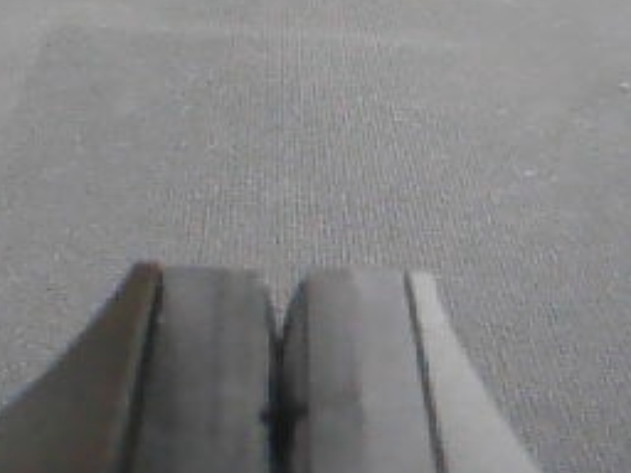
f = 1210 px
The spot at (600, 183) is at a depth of 48.9 centimetres.
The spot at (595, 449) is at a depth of 34.2 centimetres.
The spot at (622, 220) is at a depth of 46.2 centimetres.
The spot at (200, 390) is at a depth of 9.8 centimetres.
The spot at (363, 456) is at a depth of 8.8 centimetres.
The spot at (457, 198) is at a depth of 46.3 centimetres.
